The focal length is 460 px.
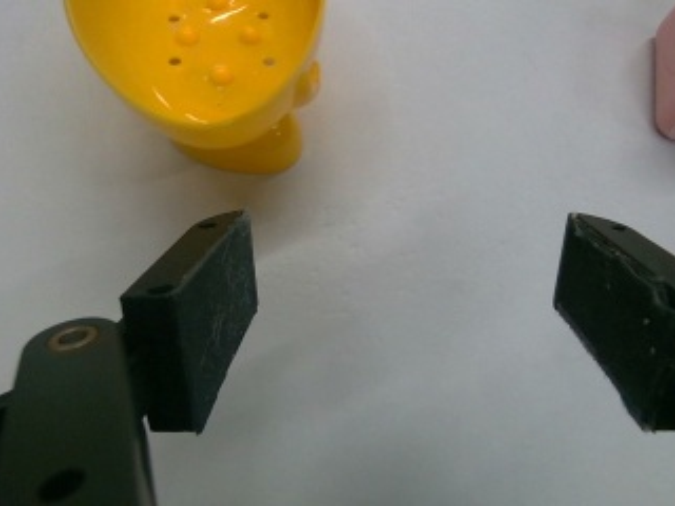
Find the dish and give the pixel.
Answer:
(205, 70)

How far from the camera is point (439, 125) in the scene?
0.190m

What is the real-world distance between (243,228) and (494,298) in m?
0.098

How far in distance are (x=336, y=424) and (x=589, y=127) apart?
0.169 m

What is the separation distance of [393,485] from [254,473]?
40mm

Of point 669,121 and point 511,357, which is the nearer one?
point 511,357

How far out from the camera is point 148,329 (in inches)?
2.99

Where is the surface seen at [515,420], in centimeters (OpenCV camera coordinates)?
(5.8, 5.4, 14.3)

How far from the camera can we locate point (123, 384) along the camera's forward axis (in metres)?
0.065

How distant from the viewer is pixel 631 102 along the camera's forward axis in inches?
8.18

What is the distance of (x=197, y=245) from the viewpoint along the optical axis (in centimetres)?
9.1

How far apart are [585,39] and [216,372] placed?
24.2 cm

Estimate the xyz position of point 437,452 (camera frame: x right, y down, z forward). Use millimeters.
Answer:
(31, 61, 137)

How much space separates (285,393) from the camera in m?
0.141

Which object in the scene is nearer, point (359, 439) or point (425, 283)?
point (359, 439)

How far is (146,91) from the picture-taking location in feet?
0.492

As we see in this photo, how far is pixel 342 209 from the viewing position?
6.68 inches

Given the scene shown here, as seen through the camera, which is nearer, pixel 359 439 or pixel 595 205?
pixel 359 439
